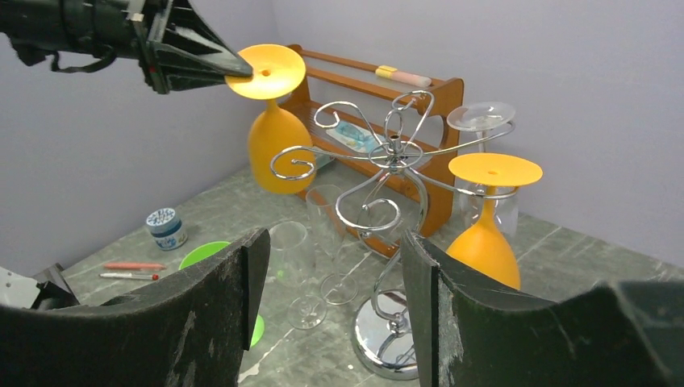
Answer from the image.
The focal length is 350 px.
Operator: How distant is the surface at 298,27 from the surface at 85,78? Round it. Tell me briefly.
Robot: approx 51 cm
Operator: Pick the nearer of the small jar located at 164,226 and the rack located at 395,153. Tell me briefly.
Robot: The rack is nearer the lens.
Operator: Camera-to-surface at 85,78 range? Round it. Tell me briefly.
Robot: It's about 68 cm away.
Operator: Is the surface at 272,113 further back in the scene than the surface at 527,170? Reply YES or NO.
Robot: YES.
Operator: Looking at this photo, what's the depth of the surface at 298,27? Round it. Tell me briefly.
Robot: Depth: 93 cm.
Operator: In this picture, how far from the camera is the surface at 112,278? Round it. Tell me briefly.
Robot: Roughly 70 cm.
